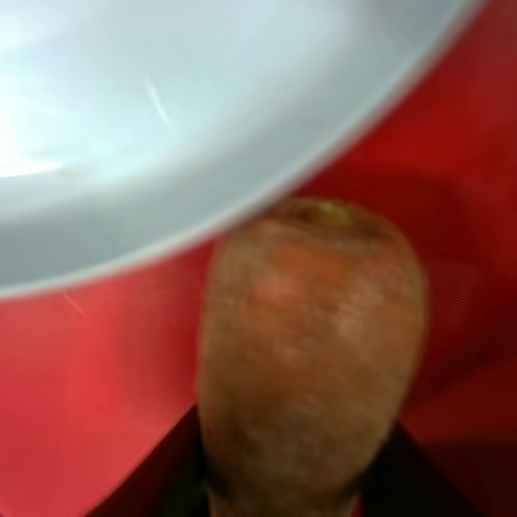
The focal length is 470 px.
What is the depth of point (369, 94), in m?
0.074
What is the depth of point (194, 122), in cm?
7.4
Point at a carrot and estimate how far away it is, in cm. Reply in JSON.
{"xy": [315, 300], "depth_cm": 6.5}
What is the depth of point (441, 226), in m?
0.087
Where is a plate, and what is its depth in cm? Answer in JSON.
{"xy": [66, 131], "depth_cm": 7.4}
